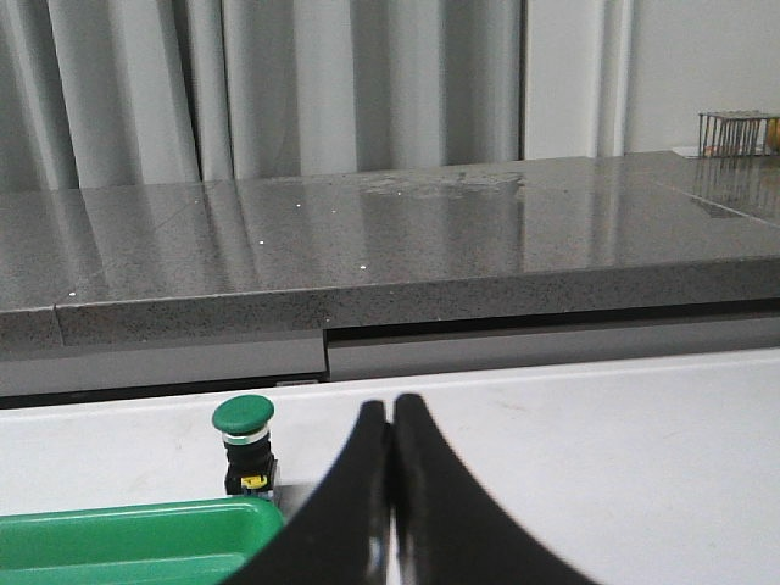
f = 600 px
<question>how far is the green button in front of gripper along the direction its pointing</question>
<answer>Roughly 22.7 cm.</answer>
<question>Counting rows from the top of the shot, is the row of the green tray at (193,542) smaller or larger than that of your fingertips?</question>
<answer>Larger.</answer>
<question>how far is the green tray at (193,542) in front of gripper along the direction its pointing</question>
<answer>Roughly 19.2 cm.</answer>
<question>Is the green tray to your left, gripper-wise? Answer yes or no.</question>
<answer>Yes.</answer>
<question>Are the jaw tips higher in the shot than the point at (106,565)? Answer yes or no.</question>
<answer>Yes.</answer>
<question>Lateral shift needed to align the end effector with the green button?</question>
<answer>9.6 cm to the left.</answer>
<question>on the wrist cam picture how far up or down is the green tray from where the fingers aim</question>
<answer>21.2 cm down.</answer>
